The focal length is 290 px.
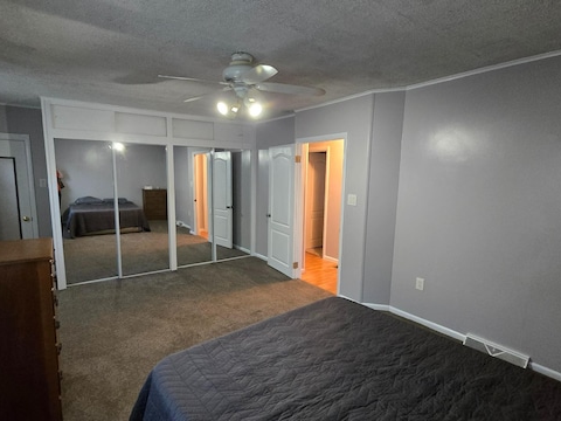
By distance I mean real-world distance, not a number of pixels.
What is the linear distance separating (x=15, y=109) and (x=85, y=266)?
230cm

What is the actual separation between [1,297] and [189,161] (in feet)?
12.8

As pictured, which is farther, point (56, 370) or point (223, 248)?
point (223, 248)

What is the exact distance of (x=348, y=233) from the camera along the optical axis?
3534mm

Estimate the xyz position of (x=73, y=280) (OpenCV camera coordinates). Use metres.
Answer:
(-2.84, 0.95, 3.87)

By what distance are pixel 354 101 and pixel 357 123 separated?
0.25 m

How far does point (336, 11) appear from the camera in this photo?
62.7 inches

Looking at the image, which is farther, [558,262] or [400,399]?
[558,262]

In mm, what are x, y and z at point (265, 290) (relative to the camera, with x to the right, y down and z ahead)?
(-203, 1053, 3835)

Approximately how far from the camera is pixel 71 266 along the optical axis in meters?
4.10

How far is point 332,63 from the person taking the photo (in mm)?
2359

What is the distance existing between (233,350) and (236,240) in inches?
159

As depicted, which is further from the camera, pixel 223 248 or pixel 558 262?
pixel 223 248

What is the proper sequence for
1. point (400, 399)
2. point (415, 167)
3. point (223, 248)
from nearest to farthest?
point (400, 399) → point (415, 167) → point (223, 248)

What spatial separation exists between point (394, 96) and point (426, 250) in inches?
63.9

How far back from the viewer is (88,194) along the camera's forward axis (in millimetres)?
3970

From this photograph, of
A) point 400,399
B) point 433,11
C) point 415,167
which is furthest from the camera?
point 415,167

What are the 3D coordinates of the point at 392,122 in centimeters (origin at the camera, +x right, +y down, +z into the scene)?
(117, -93, 314)

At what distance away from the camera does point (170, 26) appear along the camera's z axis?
1741 millimetres

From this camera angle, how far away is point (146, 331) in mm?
2784

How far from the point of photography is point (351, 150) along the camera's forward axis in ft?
11.1

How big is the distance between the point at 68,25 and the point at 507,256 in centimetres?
359

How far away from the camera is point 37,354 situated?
1566 mm
